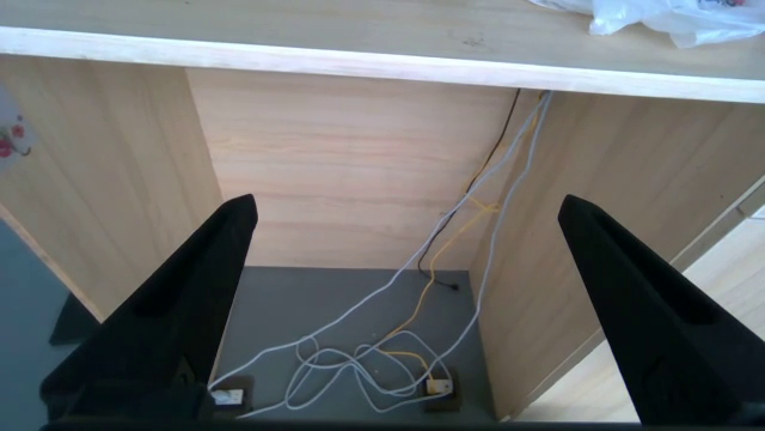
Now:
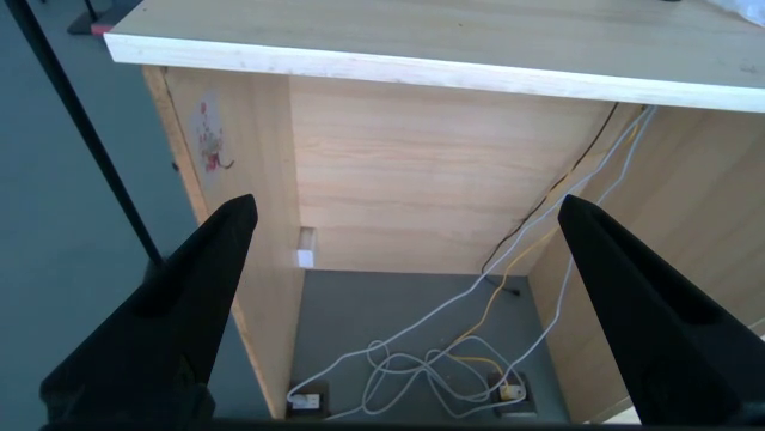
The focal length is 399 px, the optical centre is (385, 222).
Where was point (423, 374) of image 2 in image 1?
[350, 368]
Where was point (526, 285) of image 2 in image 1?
[466, 280]
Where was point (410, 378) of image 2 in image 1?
[336, 373]
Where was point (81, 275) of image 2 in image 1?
[15, 271]
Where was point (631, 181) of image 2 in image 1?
[538, 171]
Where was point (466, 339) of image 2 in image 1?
[398, 334]
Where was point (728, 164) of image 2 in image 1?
[604, 149]
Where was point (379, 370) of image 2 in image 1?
[306, 365]
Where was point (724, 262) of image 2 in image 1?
hidden
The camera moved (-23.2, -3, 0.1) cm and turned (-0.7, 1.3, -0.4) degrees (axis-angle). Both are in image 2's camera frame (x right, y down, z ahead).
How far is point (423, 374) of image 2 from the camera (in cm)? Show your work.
Match in image 1: (350, 368)
Lens distortion: small
With the camera's turn undone = (350, 368) rotated by (0.7, -1.3, 0.4) degrees = (340, 363)
Shift in x = 340 - 423 = -83 px
Pixels from centre = 340 - 385 = -45 px
Depth = (focal length * move right - pixels from centre * move ahead) / shift = (399 * (-23.2) - (-45) * 0.1) / (-83) = (-9256.8 - (-4.5)) / (-83) = -9252.3 / (-83) = 111.5 cm
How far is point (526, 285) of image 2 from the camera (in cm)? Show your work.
Match in image 1: (466, 280)
Lens distortion: small
With the camera's turn undone = (466, 280) rotated by (0.7, -1.3, 0.4) degrees = (456, 275)
Shift in x = 456 - 526 = -70 px
Pixels from centre = 456 - 385 = 71 px
Depth = (focal length * move right - pixels from centre * move ahead) / shift = (399 * (-23.2) - 71 * 0.1) / (-70) = (-9256.8 - 7.1) / (-70) = -9263.9 / (-70) = 132.3 cm
